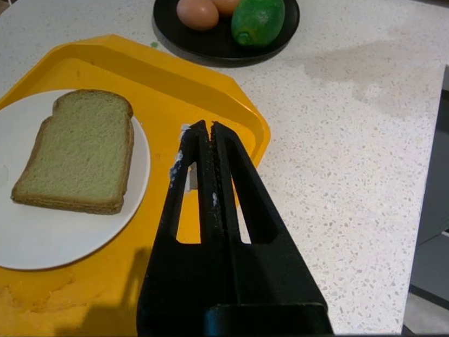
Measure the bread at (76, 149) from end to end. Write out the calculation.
Physical span ≈ 10.3 cm
Edge pixels: (35, 143), (130, 157)
Span in pixels = √((130 - 35)² + (157 - 143)²) = 96 px
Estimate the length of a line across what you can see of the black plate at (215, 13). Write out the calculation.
Physical span ≈ 20.5 cm
Edge pixels: (153, 13), (298, 13)
Span in pixels = 298 - 153 = 145 px
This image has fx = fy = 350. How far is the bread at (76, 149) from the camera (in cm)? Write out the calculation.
Distance from the camera = focal length × physical span / span in pixels = 350 × 10.3 / 96 = 37.6 cm
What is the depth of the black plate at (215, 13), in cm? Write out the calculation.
Distance from the camera = focal length × physical span / span in pixels = 350 × 20.5 / 145 = 49.5 cm
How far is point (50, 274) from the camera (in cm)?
32.2
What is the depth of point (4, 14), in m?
0.524
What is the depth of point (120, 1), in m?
0.539
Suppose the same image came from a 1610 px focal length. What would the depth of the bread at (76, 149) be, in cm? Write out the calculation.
Distance from the camera = focal length × physical span / span in pixels = 1610 × 10.3 / 96 = 172.7 cm
